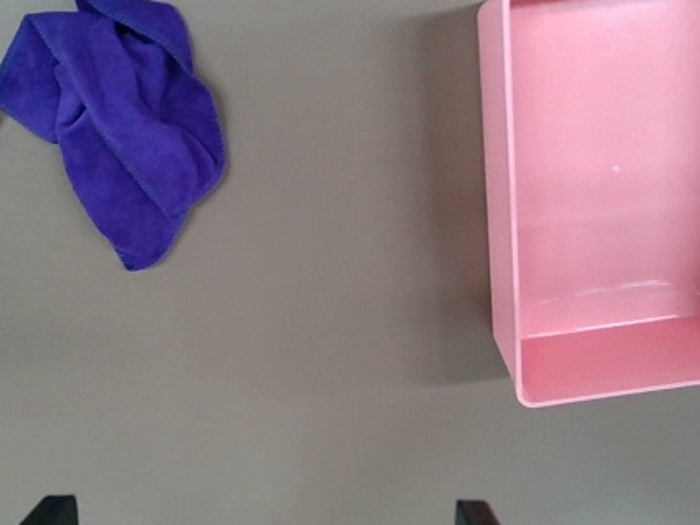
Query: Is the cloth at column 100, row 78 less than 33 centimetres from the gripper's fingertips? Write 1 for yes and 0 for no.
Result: 0
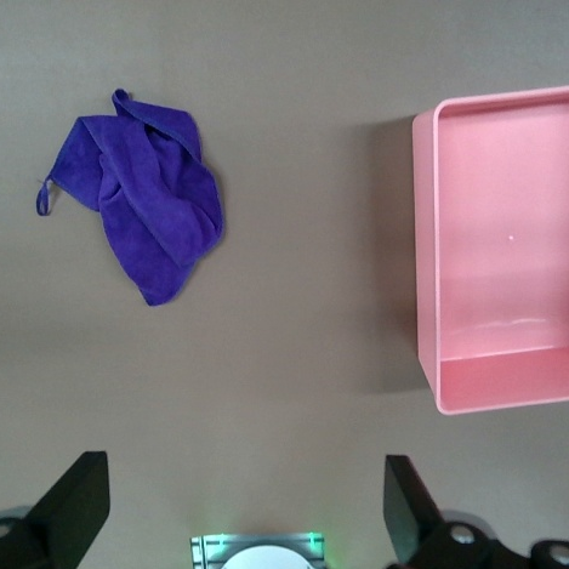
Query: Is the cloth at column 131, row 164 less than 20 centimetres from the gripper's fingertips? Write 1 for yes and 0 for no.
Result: 0
